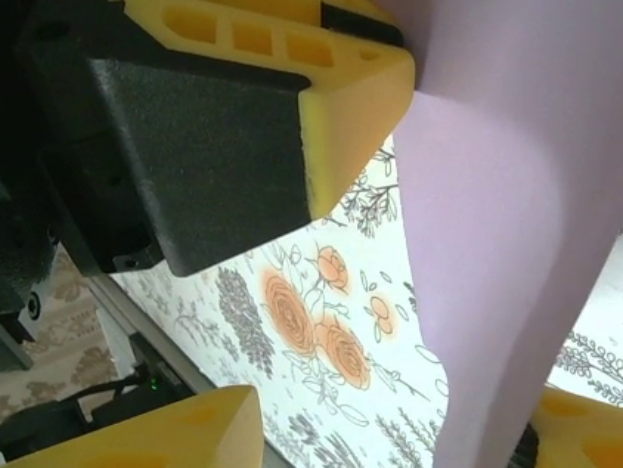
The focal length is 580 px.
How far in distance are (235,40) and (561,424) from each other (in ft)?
0.282

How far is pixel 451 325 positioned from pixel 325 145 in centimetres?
7.4

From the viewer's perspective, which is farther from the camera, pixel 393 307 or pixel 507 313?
pixel 393 307

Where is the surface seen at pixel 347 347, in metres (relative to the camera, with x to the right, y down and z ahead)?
(0.014, 0.043, 0.224)

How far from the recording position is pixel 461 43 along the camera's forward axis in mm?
120

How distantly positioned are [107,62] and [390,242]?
0.339 ft

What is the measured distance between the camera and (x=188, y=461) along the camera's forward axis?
0.229 feet

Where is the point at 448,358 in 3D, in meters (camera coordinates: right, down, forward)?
(0.040, 0.036, 0.166)

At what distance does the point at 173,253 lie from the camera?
12.7cm

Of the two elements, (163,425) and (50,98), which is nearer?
(163,425)

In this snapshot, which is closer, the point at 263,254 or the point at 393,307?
the point at 393,307

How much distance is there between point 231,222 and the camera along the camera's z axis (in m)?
0.122

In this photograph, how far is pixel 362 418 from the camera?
0.235 metres

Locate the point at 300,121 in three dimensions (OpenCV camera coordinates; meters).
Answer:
(-0.002, -0.021, 0.105)

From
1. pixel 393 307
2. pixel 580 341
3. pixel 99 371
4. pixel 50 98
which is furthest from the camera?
pixel 99 371

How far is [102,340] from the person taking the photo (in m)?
0.824

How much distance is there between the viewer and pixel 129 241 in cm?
13.7

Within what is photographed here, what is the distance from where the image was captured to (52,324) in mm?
781

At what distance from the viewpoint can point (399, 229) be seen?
0.549ft

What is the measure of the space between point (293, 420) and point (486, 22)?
0.243 m

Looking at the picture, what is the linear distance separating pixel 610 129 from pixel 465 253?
0.172 ft

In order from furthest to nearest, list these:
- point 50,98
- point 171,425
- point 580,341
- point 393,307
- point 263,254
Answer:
1. point 263,254
2. point 393,307
3. point 580,341
4. point 50,98
5. point 171,425
